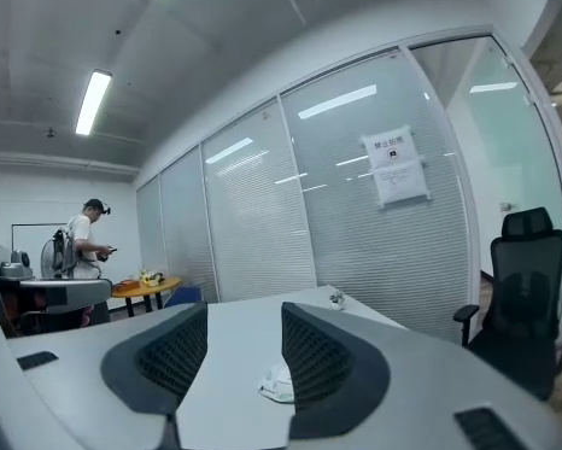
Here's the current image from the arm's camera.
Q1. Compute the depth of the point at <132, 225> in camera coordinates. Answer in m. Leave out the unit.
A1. 3.16

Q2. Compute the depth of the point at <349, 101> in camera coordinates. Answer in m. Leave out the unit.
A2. 1.26

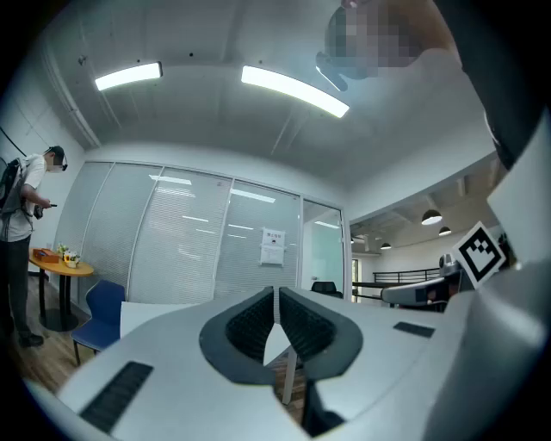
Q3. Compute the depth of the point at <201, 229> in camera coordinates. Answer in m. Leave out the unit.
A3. 1.56

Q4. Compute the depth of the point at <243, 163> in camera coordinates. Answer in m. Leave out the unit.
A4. 2.08

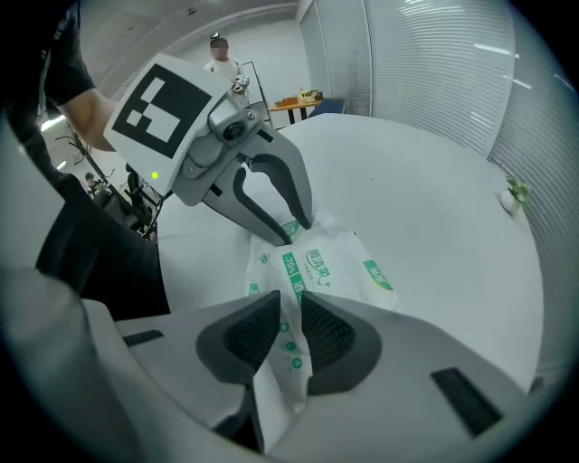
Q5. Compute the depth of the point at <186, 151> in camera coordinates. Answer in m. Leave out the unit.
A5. 0.08

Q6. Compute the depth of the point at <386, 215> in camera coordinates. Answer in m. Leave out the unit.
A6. 0.18

